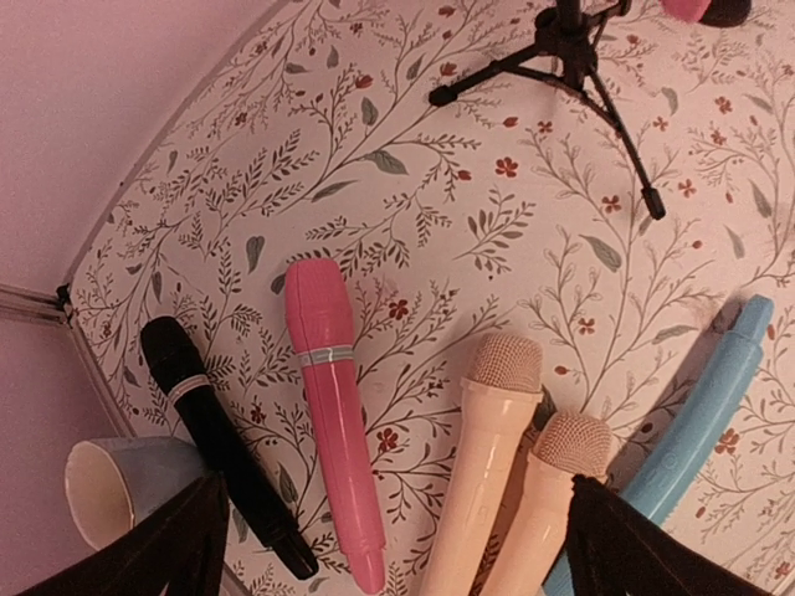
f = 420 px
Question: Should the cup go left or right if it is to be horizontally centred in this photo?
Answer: right

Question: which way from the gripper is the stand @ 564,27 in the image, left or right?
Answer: right

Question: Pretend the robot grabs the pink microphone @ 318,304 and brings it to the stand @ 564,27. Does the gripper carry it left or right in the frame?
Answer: right

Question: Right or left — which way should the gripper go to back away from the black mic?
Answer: right

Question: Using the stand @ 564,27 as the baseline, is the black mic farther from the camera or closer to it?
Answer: farther

